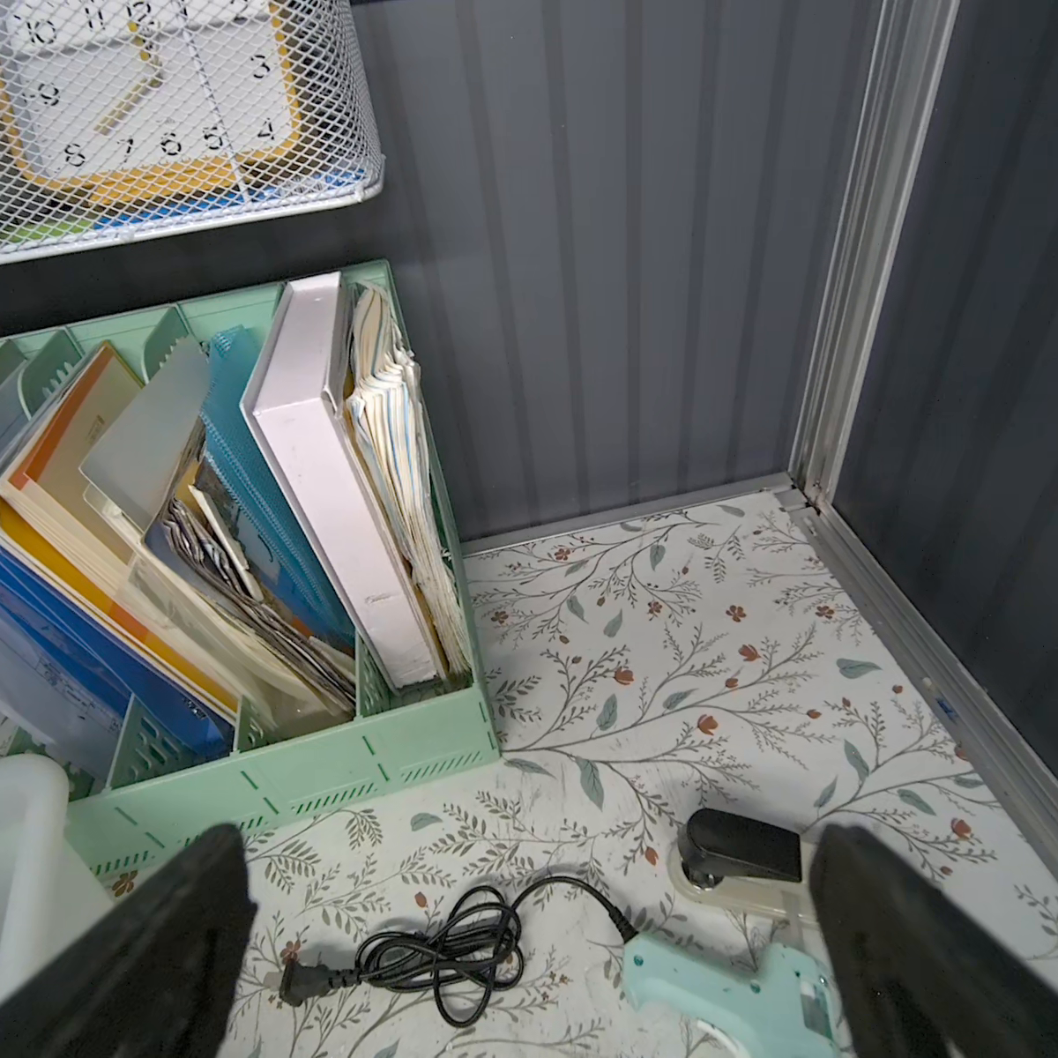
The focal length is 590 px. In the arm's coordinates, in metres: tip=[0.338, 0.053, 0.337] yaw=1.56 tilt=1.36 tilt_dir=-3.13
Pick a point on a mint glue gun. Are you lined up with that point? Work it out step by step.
Mint glue gun: pixel (716, 1001)
Where the gripper would land, going straight down: below the image
Error right in the image ≈ 0.057 m
Error up in the image ≈ 0.056 m
Image right, in the arm's axes = (cos(yaw), sin(yaw)) = (cos(1.56), sin(1.56)) = (0.011, 1.000)
Image up, in the arm's axes = (-sin(yaw), cos(yaw)) = (-1.000, 0.011)
Move = error right × image right + error up × image up = 0.057 × (0.011, 1.000) + 0.056 × (-1.000, 0.011) = (-0.055, 0.058) m
Goal = tip + move = (0.338, 0.053) + (-0.055, 0.058) = (0.283, 0.111) m
Length of the move = √((-0.055)² + 0.058²) = 0.080 m
Lined up (within 0.02 m)? 0.080 ≥ 0.02, so no
